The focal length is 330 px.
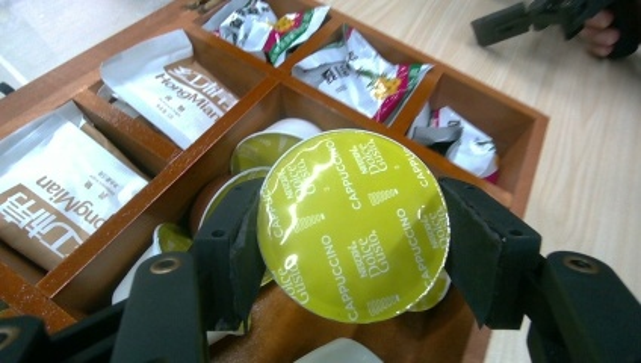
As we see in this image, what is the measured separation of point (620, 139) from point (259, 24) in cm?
27.3

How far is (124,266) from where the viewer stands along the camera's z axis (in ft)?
0.394

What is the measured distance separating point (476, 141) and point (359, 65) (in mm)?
78

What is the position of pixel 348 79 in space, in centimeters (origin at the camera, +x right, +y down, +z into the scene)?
(1.6, -5.8, 18.4)

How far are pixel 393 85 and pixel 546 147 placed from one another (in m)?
0.134

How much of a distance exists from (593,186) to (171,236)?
0.844 feet

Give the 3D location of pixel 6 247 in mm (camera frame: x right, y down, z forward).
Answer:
(-115, 24, 119)

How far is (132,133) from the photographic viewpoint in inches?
5.26

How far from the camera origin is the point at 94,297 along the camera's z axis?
4.47 inches

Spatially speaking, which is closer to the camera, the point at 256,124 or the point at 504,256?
the point at 504,256

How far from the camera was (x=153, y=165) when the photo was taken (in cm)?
13.7

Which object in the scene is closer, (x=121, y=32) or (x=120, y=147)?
(x=120, y=147)

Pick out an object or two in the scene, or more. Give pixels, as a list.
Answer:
- yellow-green foil lid marked cappuccino [351,227]

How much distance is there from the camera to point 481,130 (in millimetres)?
189

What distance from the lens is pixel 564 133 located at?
0.788ft

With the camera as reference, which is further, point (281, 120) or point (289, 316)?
point (281, 120)

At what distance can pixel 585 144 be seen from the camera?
9.33 inches

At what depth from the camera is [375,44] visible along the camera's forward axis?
0.189 m
